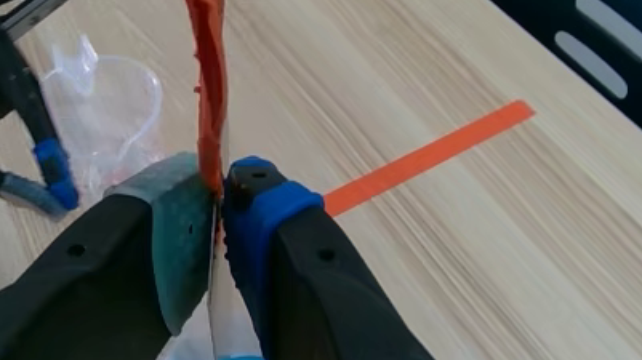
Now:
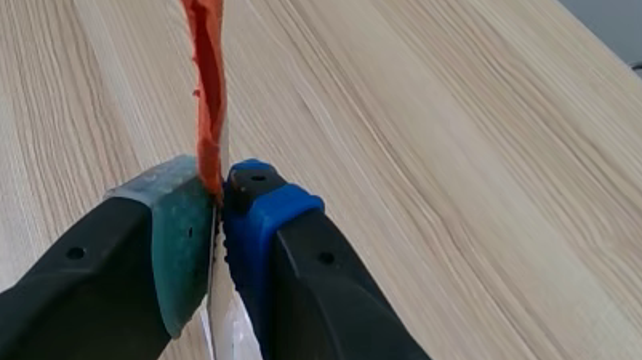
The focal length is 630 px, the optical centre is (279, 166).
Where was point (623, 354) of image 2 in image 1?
[374, 94]
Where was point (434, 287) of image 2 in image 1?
[242, 63]
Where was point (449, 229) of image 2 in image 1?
[257, 29]
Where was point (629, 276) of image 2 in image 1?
[385, 49]
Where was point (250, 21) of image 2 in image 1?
out of view
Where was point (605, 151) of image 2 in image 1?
out of view
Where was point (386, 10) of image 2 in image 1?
out of view
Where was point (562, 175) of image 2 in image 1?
out of view
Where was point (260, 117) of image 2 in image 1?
out of view
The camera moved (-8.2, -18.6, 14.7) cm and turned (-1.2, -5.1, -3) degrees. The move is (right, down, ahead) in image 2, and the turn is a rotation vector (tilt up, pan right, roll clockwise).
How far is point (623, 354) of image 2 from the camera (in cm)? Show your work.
Same point in image 1: (374, 94)
Lens distortion: small
Corrected for the turn = (374, 94) rotated by (1.2, 5.1, 3) degrees = (437, 86)
Parallax in y = 86 − 354 = -268 px
Pixels from centre = 86 − 166 = -80 px
Depth = (focal length × move down − pixels from centre × move ahead) / parallax = (630 × (-18.6) − (-80) × 14.7) / (-268) = (-11718 − (-1176)) / (-268) = -10542 / (-268) = 39.3 cm
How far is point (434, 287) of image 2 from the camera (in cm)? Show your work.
Same point in image 1: (242, 63)
Lens distortion: small
Corrected for the turn = (242, 63) rotated by (1.2, 5.1, 3) degrees = (304, 49)
Parallax in y = 49 − 287 = -238 px
Pixels from centre = 49 − 166 = -117 px
Depth = (focal length × move down − pixels from centre × move ahead) / parallax = (630 × (-18.6) − (-117) × 14.7) / (-238) = (-11718 − (-1719.9)) / (-238) = -9998.1 / (-238) = 42.0 cm
